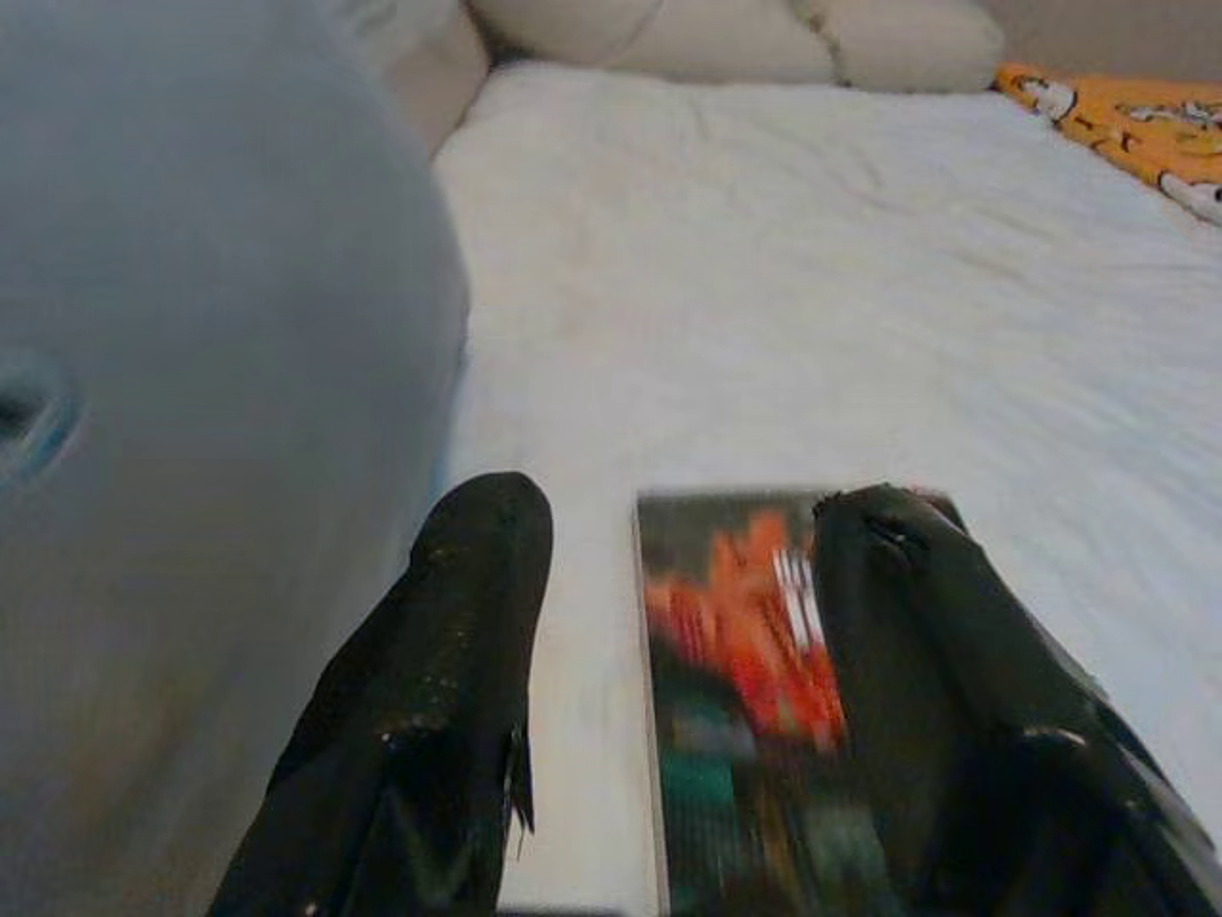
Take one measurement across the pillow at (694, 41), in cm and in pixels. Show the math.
Physical span ≈ 38.7 cm
Opposite edges: (510, 41), (821, 41)
Span in the image = 821 − 510 = 311 px
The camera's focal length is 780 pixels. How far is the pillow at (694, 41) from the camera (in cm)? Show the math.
Depth = focal length × physical span / span in the image = 780 × 38.7 / 311 = 97.1 cm
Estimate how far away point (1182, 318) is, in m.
0.560
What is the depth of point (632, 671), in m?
0.291
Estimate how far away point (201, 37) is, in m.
0.208
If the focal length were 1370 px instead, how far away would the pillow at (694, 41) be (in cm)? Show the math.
Depth = focal length × physical span / span in the image = 1370 × 38.7 / 311 = 170.5 cm
